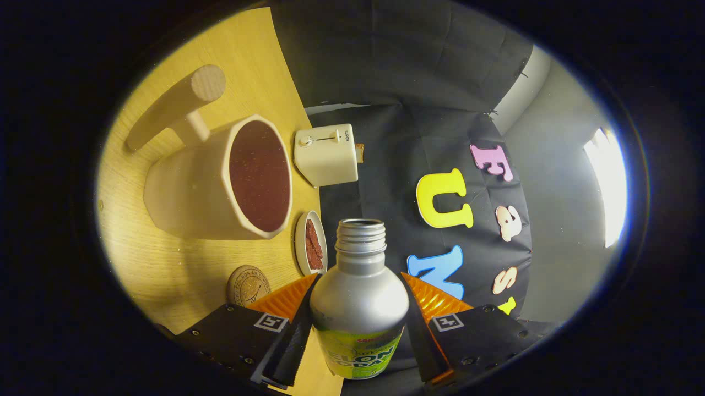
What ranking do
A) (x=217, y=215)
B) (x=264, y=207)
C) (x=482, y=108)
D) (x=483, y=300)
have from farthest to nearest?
(x=482, y=108), (x=483, y=300), (x=264, y=207), (x=217, y=215)

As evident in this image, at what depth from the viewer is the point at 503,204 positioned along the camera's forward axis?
825mm

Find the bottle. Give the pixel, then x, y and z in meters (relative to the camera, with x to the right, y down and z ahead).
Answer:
[358,297], at (0.001, 0.059, 0.088)

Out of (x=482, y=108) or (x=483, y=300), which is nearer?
(x=483, y=300)

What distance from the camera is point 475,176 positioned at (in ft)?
2.789

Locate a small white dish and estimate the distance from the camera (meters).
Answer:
(311,243), 0.409 meters

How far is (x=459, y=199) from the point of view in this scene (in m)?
0.802

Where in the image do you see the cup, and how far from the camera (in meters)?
(220, 181), 0.055 meters

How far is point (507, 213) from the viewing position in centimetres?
81.1

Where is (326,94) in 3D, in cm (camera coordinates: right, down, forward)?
(-17.6, -74.1, 85.2)

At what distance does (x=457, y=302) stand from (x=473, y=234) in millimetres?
860

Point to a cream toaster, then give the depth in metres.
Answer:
(326, 154), 0.422 metres

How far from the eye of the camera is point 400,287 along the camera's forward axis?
0.102 m

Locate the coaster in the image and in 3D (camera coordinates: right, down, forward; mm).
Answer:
(248, 286), at (-133, 114, 170)

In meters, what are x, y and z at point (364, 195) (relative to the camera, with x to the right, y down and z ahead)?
(0.031, -0.048, 0.772)

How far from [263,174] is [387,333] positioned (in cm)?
15.0

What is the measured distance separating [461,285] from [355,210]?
2.194 ft

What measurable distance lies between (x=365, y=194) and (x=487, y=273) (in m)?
0.808

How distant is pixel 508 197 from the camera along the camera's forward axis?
0.848 metres

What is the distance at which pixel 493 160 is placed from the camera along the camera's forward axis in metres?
0.903

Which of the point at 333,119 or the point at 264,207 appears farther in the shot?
the point at 333,119

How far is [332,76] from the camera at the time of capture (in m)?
0.745

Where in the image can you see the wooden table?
(166, 258)
